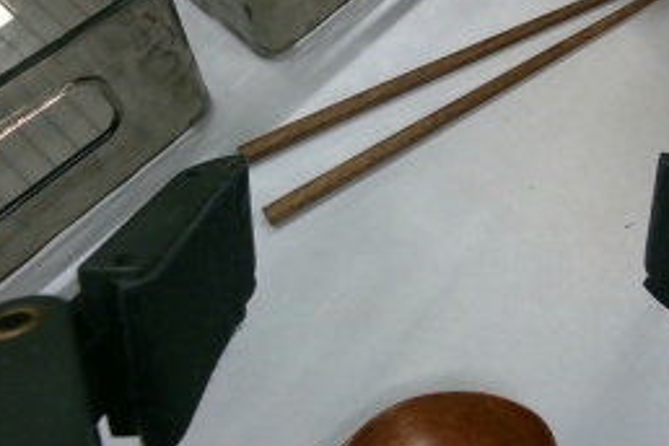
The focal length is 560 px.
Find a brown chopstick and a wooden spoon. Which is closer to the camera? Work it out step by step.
Brown chopstick: pixel (283, 208), depth ≈ 20.6 cm
Wooden spoon: pixel (442, 426), depth ≈ 17.1 cm
Depths: 17.1 < 20.6
Answer: wooden spoon
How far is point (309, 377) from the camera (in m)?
0.185
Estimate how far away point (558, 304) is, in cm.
20.3
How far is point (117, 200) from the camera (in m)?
0.207
